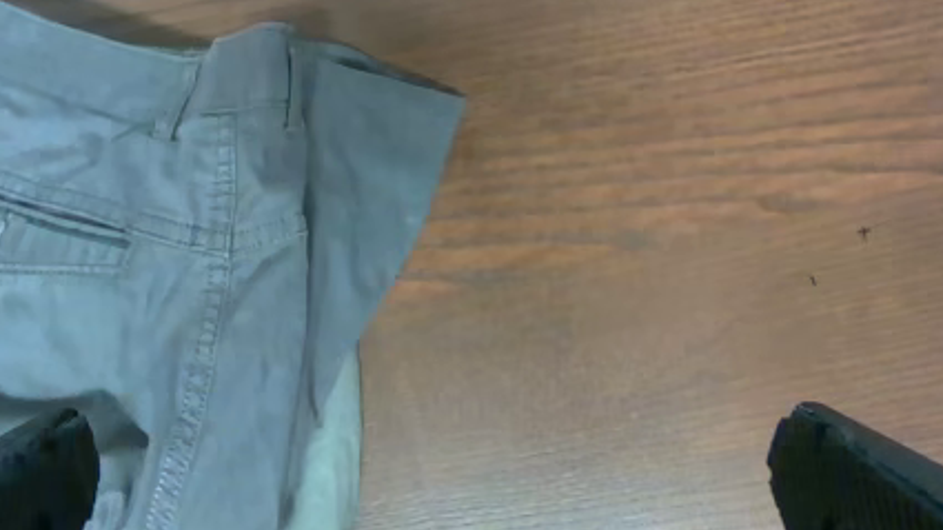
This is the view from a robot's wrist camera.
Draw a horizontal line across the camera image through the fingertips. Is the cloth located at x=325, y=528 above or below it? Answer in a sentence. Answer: In the camera image, the cloth located at x=325, y=528 is below the fingertips.
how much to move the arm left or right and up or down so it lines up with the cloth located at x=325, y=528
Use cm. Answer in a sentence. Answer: Jog 5.4cm to the left and 23.1cm down.
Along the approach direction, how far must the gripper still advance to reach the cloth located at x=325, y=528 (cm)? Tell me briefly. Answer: Something like 17.2cm.
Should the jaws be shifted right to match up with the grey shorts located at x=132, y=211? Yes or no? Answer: No.
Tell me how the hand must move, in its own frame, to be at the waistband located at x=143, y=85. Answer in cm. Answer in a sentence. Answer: Using the gripper's own axes, the move from the fingertips to the waistband located at x=143, y=85 is 14.6cm to the left, 3.9cm down and 27.6cm forward.
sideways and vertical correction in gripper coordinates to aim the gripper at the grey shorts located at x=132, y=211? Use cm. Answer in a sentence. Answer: Move the gripper 13.7cm to the left and 8.0cm down.
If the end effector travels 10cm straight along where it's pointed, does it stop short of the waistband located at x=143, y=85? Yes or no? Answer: Yes.
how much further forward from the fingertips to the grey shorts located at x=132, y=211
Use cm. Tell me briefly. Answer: Still 21.8cm.
